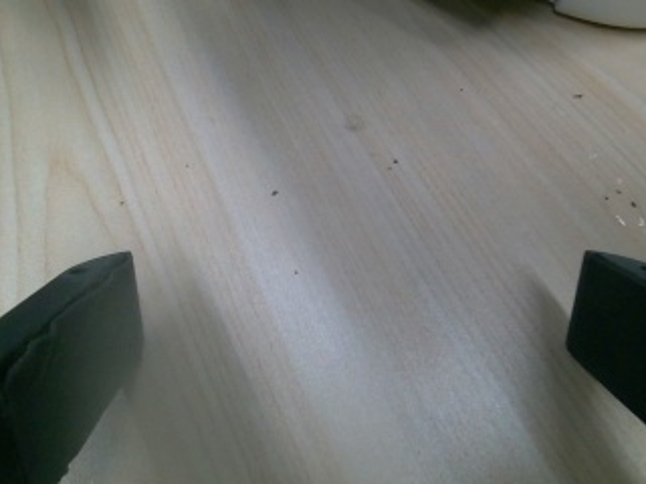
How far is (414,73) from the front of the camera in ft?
0.438

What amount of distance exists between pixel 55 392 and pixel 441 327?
0.243ft

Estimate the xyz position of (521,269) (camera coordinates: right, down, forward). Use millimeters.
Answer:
(47, 6, 105)

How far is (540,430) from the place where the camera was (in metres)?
0.089

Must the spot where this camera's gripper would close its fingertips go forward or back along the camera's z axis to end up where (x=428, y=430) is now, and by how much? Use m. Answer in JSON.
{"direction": "back", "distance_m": 0.024}

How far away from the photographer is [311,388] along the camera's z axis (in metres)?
0.092

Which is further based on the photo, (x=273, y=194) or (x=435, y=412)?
(x=273, y=194)

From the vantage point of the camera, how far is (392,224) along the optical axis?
0.110 metres

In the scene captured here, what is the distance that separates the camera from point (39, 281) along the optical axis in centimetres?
10.2

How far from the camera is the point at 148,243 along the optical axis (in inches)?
4.22

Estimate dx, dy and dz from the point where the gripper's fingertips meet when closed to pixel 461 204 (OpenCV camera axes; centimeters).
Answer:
(2.9, -1.6, 0.0)

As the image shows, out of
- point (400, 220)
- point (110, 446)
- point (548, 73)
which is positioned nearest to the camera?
point (110, 446)

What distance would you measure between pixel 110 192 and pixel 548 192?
0.114 m

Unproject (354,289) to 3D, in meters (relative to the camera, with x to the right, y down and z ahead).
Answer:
(0.007, 0.011, 0.102)

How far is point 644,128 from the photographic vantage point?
0.125 m

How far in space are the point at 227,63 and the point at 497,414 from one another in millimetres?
121

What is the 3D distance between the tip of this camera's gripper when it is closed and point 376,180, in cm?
2.4

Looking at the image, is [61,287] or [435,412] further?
[435,412]

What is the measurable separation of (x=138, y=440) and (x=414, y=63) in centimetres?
12.5

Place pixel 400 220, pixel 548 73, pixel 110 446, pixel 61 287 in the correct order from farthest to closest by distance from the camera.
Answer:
pixel 548 73 → pixel 400 220 → pixel 110 446 → pixel 61 287

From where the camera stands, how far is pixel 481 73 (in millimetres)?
134

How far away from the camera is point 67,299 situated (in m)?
0.061

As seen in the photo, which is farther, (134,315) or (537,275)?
(537,275)

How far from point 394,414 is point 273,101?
0.090 metres

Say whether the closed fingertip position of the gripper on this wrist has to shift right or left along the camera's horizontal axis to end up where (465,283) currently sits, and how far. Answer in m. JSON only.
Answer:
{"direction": "right", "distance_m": 0.027}

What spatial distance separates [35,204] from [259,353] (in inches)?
2.82

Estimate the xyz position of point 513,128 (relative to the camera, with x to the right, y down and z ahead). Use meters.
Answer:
(0.054, -0.032, 0.124)
